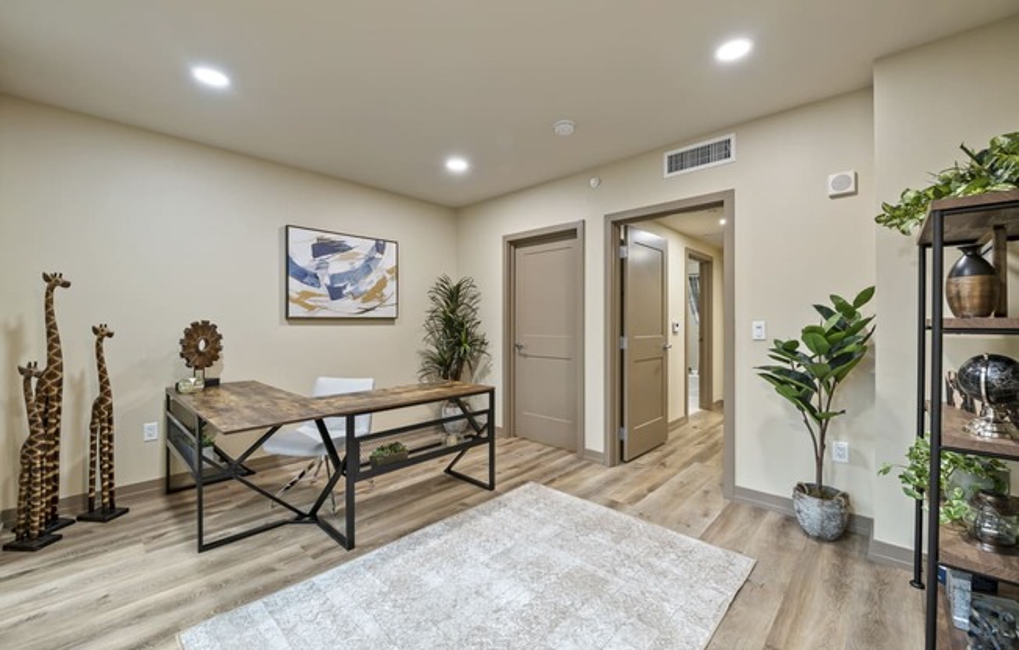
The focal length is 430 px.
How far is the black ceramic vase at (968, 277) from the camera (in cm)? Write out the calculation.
Edges: (971, 244), (971, 318)
Physical size ≈ 24.5 cm
Size in the image = 318 − 244 = 74 px
Depth = focal length × physical size ÷ size in the image = 430 × 24.5 ÷ 74 = 142.4 cm
